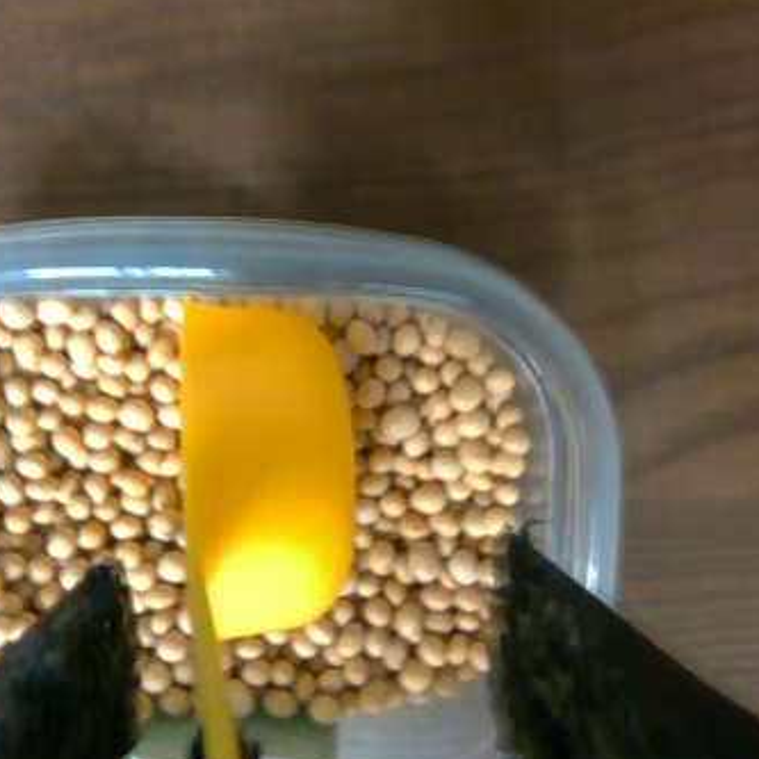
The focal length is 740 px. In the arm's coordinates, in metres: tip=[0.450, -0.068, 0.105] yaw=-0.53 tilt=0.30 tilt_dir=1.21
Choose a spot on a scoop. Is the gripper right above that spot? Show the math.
Scoop: pixel (263, 388)
Going straight down, the gripper lands at: (300, 522)
Offset right in the picture ≈ -0.007 m
Offset up in the picture ≈ 0.024 m
Picture right, in the arm's axes = (cos(yaw), sin(yaw)) = (cos(-0.53), sin(-0.53)) = (0.863, -0.506)
Picture up, in the arm's axes = (-sin(yaw), cos(yaw)) = (0.506, 0.863)
Move = offset right * picture right + offset up * picture up = -0.007 * (0.863, -0.506) + 0.024 * (0.506, 0.863) = (0.006, 0.024) m
Target = tip + move = (0.450, -0.068) + (0.006, 0.024) = (0.456, -0.044) m
Distance to move = sqrt(0.006^2 + 0.024^2) = 0.025 m
Lined up (within 0.02 m)? 0.025 >= 0.02, so no
